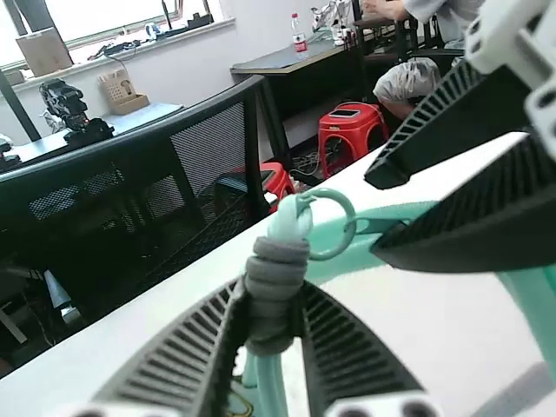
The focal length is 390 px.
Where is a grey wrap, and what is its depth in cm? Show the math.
Pixel: (274, 273)
Opposite edges: (260, 356), (280, 242)
Size in the image = sqrt((280 - 260)^2 + (356 - 242)^2) = 116 px
Physical size ≈ 3.7 cm
Distance = focal length * physical size / size in the image = 390 * 3.7 / 116 = 12.4 cm
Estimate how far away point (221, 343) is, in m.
0.098
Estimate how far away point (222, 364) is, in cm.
9.5
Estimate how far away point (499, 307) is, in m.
0.357
